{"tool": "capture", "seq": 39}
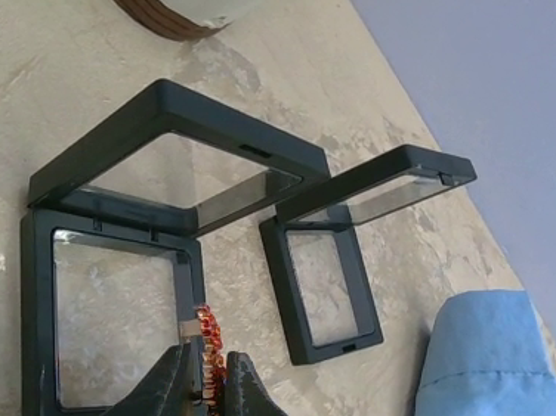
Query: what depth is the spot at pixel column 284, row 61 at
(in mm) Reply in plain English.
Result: Roughly 336 mm.
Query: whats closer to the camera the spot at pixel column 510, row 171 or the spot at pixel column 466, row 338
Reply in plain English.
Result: The spot at pixel column 466, row 338 is nearer.
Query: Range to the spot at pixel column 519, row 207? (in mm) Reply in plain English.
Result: Approximately 497 mm.
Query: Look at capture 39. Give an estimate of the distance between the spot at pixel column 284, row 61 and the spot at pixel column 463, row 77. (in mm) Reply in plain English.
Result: Estimated: 176 mm.
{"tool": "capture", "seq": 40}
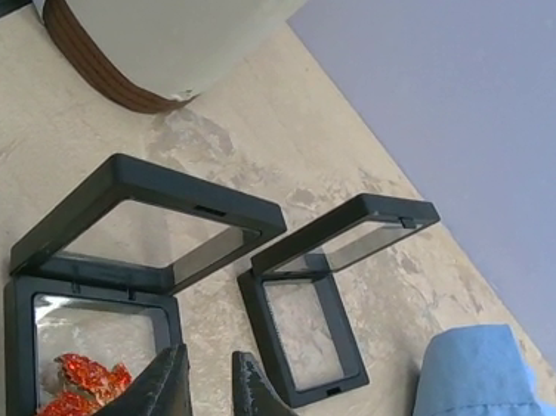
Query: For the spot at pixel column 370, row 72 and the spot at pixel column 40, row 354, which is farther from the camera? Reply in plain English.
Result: I think the spot at pixel column 370, row 72.
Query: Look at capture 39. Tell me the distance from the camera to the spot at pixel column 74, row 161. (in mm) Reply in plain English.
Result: Around 159 mm.
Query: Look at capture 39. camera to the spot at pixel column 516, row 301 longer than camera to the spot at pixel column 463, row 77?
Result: nope
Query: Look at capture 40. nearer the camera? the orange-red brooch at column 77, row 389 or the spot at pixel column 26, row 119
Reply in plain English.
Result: The orange-red brooch at column 77, row 389 is closer.
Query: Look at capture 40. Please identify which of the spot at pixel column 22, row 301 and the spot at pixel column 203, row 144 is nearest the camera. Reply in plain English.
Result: The closer one is the spot at pixel column 22, row 301.
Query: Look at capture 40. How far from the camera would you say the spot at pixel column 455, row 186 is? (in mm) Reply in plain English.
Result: The depth is 489 mm.
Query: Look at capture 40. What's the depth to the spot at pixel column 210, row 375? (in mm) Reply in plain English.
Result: I'd estimate 239 mm.
